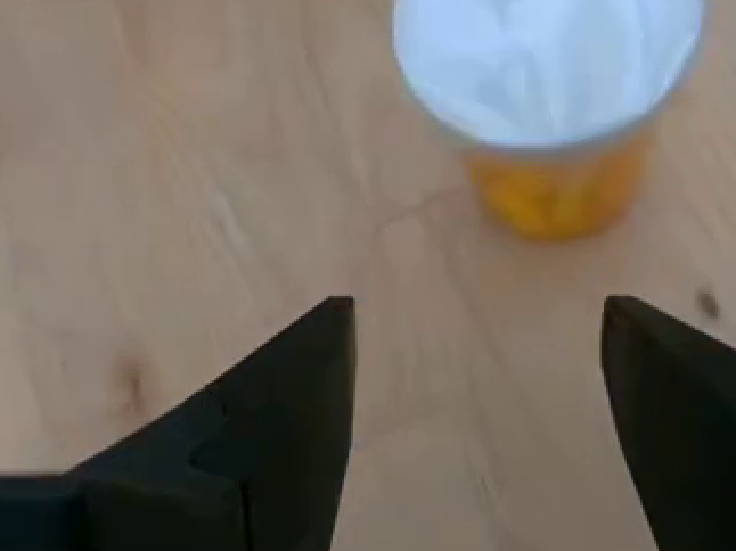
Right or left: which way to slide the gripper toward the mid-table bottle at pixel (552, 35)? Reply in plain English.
The side of the gripper that the mid-table bottle at pixel (552, 35) is on is the right.

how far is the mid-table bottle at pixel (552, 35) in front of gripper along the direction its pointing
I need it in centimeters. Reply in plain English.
Depth-wise, along the approach, the mid-table bottle at pixel (552, 35) lies in front of the fingers by 1.3 cm.

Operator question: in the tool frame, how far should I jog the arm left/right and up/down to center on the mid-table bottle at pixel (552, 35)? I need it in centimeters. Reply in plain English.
To line the gripper up with the mid-table bottle at pixel (552, 35) in its own frame, it should move 1.1 cm to the right and 4.0 cm up.

